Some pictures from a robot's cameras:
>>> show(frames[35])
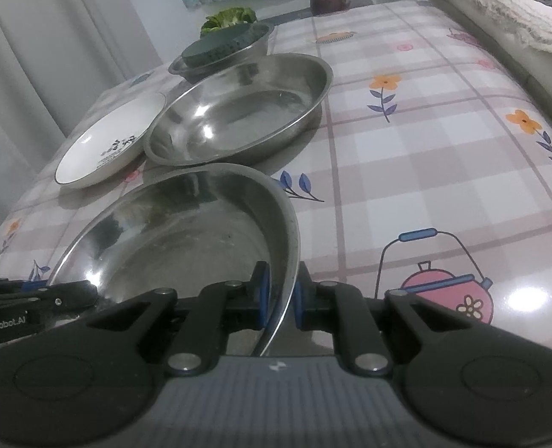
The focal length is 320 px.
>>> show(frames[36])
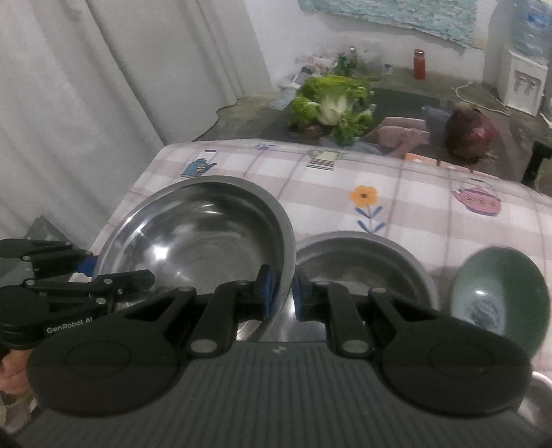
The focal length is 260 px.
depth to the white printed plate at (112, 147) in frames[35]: 15 inches.
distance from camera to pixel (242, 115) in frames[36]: 60 inches.
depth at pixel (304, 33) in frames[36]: 63 inches.
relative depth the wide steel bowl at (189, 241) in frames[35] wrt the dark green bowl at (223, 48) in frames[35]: -7 inches.
